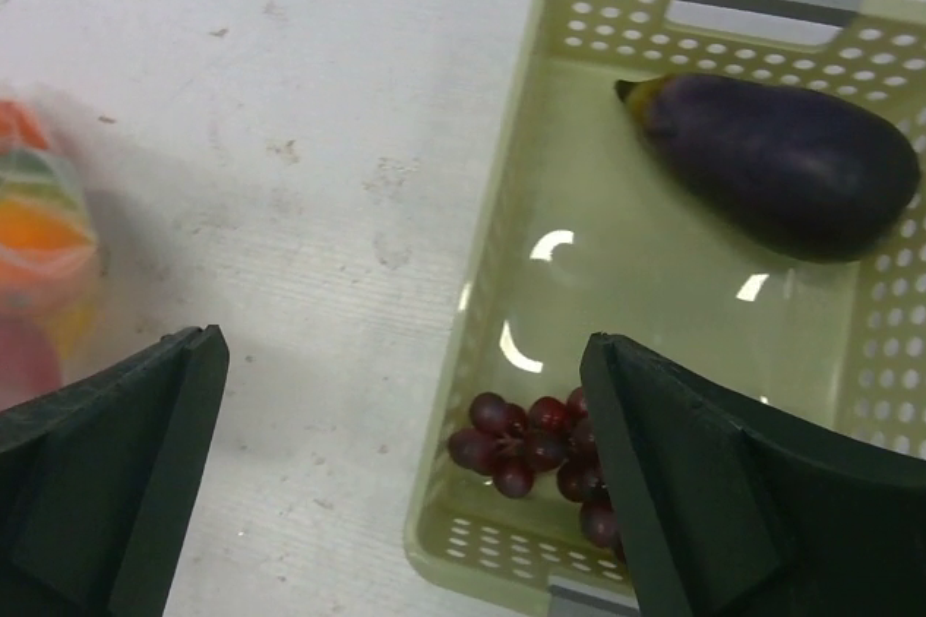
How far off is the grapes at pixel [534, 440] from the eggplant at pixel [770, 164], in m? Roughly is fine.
roughly 0.17 m

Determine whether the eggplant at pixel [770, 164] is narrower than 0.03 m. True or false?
false

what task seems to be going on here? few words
Sorting produce into a basket

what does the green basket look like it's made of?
It looks like it's made of molded plastic.

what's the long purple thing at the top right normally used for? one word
Eating

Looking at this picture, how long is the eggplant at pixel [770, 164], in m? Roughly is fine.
Looks like 0.15 m.

